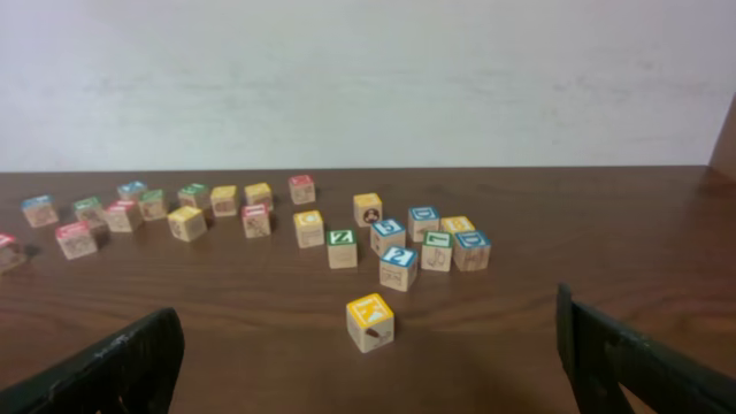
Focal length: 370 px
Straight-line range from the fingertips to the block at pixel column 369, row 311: 8.5 in.
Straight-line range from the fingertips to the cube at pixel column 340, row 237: 12.0 in.
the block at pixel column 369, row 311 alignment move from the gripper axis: 0.1 in to the right / 5.3 in down.
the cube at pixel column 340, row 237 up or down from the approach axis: Down.
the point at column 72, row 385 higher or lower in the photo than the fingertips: Lower.
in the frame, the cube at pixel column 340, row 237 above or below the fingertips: Above.
